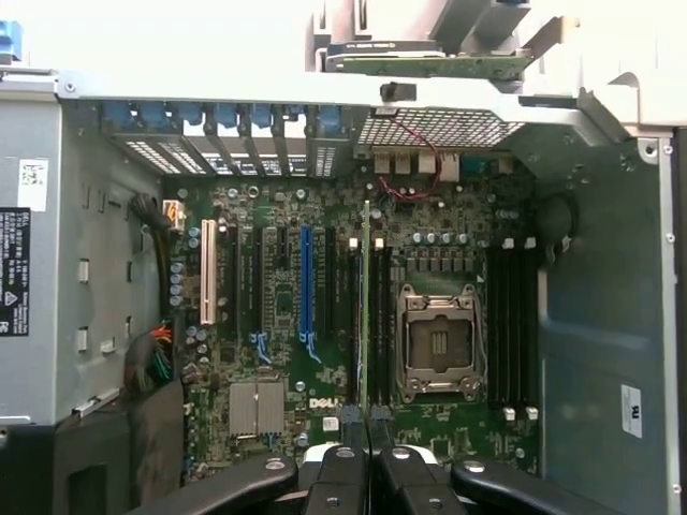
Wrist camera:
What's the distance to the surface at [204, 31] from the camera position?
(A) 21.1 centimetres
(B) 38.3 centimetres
B

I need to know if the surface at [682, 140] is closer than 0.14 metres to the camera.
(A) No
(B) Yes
A

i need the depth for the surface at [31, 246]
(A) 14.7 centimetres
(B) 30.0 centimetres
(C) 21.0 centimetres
C

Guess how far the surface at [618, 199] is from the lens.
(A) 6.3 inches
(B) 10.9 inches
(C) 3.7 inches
B

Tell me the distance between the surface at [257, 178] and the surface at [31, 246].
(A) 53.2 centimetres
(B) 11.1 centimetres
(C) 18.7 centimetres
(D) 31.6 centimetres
C

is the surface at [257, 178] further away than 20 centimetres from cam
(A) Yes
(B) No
A

